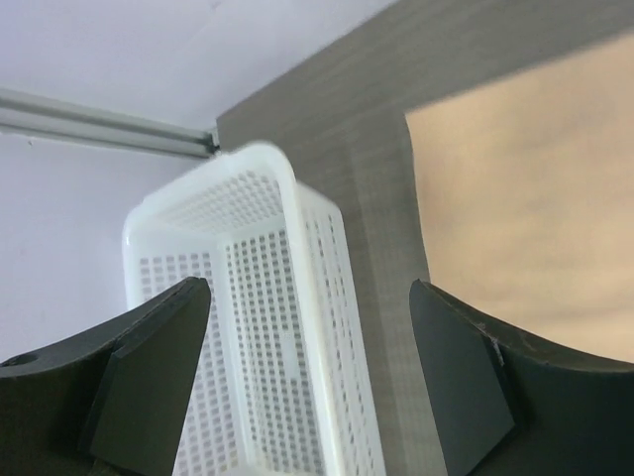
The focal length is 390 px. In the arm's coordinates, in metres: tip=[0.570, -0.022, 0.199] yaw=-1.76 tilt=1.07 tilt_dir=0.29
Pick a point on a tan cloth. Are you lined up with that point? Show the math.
Tan cloth: pixel (525, 158)
Where the gripper would land if lowered vertically: (464, 268)
Error right in the image ≈ 0.043 m
Error up in the image ≈ 0.075 m
Image right, in the arm's axes = (cos(yaw), sin(yaw)) = (cos(-1.76), sin(-1.76)) = (-0.188, -0.982)
Image up, in the arm's axes = (-sin(yaw), cos(yaw)) = (0.982, -0.188)
Move = error right · image right + error up · image up = 0.043 · (-0.188, -0.982) + 0.075 · (0.982, -0.188) = (0.066, -0.056) m
Target = tip + move = (0.570, -0.022) + (0.066, -0.056) = (0.636, -0.078) m
Distance to move = √(0.066² + (-0.056)²) = 0.087 m
Lined up (within 0.02 m)? 0.087 ≥ 0.02, so no
